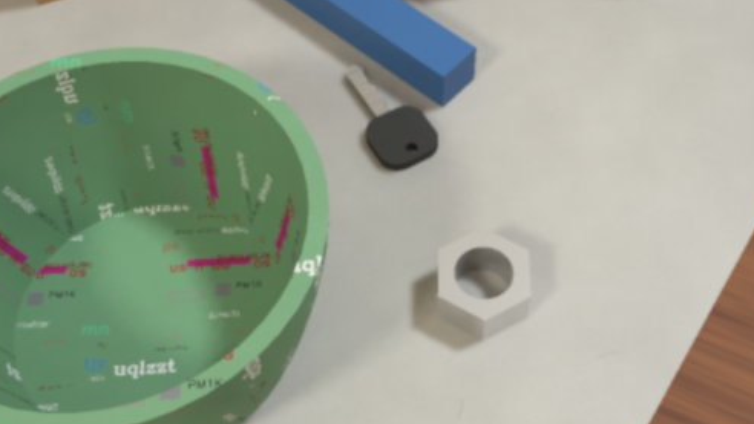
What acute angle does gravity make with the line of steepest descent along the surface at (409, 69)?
About 0°
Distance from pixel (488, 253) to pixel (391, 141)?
About 0.053 metres
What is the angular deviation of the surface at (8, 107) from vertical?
About 6°
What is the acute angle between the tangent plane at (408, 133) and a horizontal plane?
About 0°
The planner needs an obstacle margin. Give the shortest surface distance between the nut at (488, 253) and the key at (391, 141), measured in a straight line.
About 0.037 metres
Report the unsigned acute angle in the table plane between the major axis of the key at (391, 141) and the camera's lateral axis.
About 61°
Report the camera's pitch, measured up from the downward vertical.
About 32°
